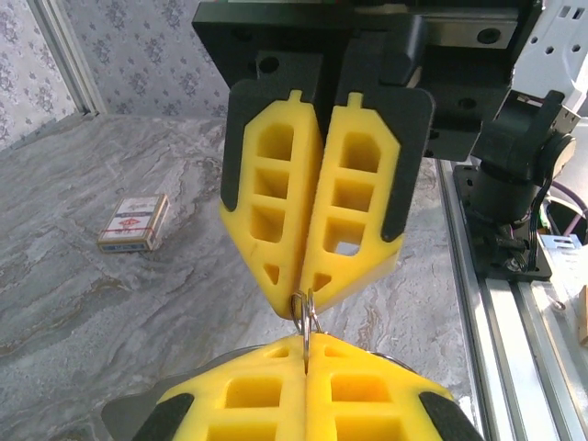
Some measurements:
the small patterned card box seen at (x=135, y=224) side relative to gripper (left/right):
left
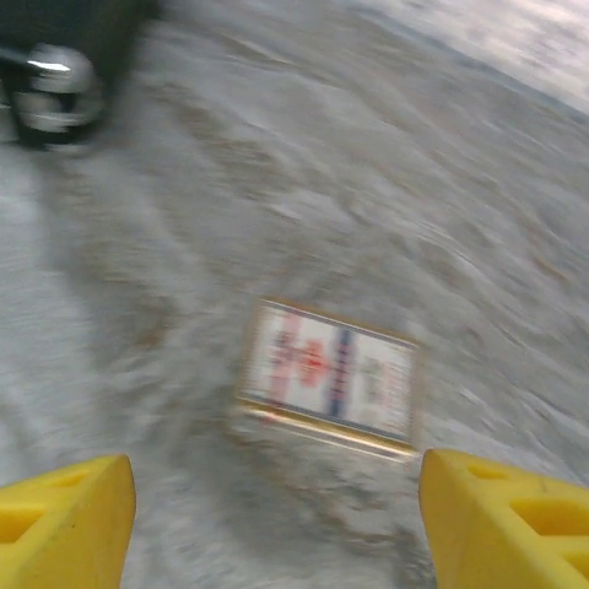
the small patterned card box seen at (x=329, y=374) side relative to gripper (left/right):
right
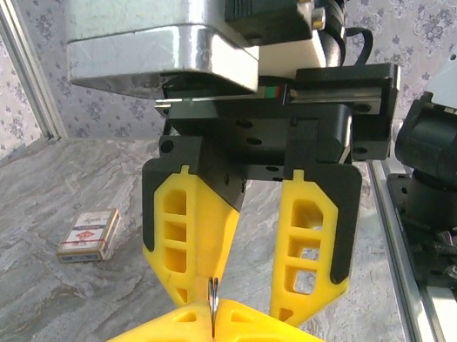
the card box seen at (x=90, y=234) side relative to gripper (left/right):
left
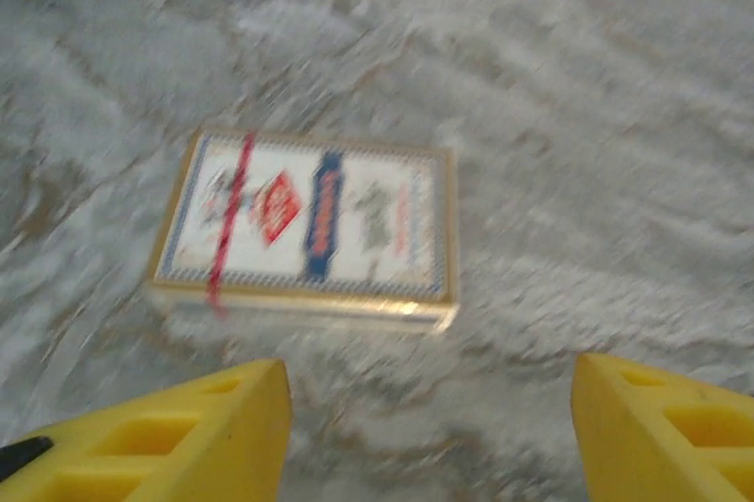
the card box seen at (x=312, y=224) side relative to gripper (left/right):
left
